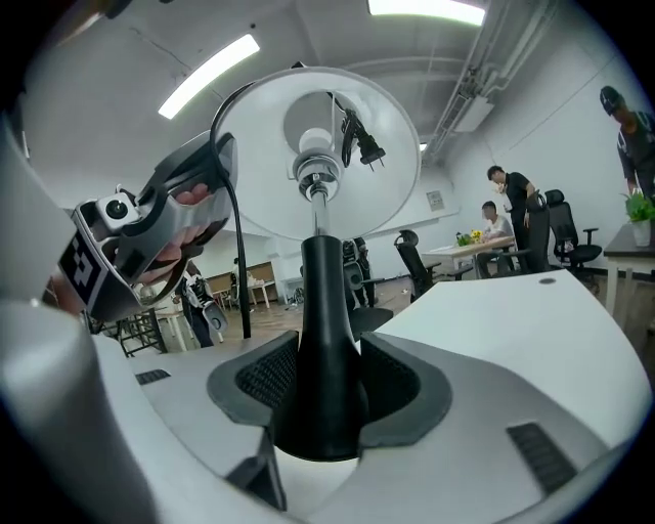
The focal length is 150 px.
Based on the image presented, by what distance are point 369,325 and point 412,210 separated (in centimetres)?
376.2

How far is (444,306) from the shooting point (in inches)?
17.57

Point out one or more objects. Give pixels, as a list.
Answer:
- black stem (325, 328)
- dangling plug (361, 143)
- bulb (315, 143)

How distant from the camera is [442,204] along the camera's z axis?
3.539 meters

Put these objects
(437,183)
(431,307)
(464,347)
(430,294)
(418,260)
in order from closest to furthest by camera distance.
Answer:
(464,347) < (431,307) < (430,294) < (418,260) < (437,183)

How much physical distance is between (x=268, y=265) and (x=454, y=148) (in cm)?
628.3

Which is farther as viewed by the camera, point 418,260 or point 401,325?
point 418,260

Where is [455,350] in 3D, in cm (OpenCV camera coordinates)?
(26.6, 19.5, 24.4)

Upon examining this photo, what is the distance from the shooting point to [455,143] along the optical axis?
2603 millimetres

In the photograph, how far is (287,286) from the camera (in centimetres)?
486.5

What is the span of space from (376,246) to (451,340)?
404.8 cm

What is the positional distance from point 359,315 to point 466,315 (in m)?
1.065

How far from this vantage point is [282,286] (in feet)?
15.804

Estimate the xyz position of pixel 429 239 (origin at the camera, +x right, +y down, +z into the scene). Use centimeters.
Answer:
(267.5, -47.3, 373.3)

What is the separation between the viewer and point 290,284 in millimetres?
4848

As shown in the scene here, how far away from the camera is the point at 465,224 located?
127.99 inches

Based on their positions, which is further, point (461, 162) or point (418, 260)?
point (461, 162)

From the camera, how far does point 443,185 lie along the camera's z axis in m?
3.484
